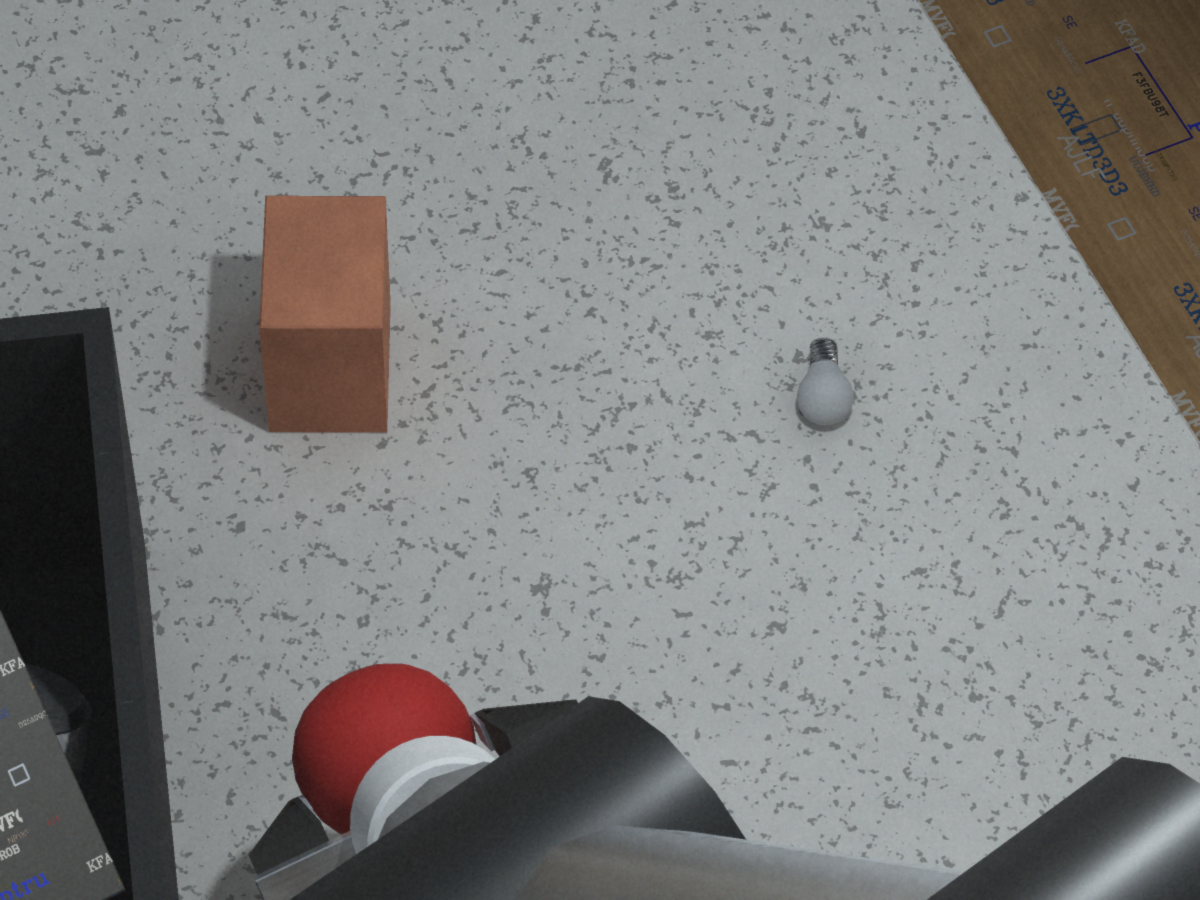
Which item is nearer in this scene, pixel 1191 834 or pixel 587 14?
pixel 1191 834

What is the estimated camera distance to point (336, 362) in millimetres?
1621

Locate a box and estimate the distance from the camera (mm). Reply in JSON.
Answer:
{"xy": [325, 313], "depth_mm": 1603}

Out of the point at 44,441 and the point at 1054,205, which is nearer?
the point at 44,441

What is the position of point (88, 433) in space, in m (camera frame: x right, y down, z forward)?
(-0.198, -0.006, 1.544)

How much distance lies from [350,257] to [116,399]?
0.176 metres

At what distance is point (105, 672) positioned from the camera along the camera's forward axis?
1600 mm

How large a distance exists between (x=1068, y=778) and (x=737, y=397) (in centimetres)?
22.0

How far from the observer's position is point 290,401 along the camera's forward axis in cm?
164.5

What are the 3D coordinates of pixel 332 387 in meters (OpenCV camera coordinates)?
(-0.110, -0.026, 1.637)

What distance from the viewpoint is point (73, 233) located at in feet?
5.637

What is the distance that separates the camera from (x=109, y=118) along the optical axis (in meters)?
1.752

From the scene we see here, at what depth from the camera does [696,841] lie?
1160mm

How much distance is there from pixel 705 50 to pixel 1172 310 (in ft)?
2.771

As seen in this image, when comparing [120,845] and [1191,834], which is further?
[120,845]

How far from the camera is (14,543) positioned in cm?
160.4

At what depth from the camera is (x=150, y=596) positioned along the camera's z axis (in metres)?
1.622

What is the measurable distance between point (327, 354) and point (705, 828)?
18.51 inches
